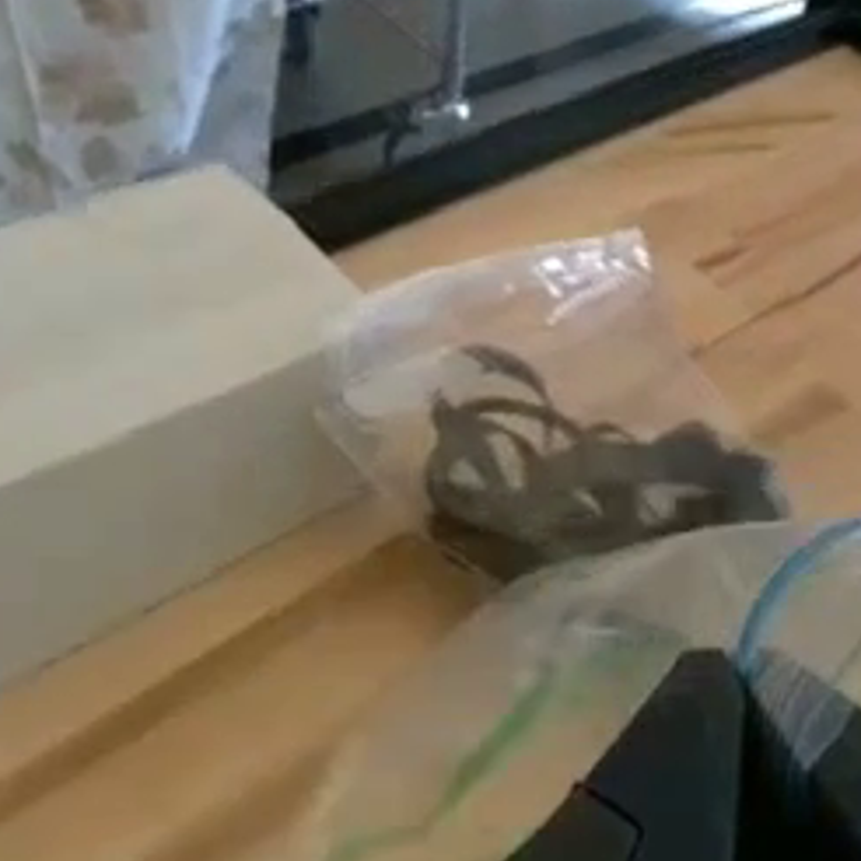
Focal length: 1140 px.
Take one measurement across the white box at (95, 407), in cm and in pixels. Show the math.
Real size ≈ 12.5 cm
Endpoints: (0, 231), (190, 582)
Size in the image = √((190 − 0)² + (582 − 231)²) = 399 px
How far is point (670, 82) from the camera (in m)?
0.64
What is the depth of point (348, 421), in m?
0.35
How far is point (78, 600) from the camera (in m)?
0.34
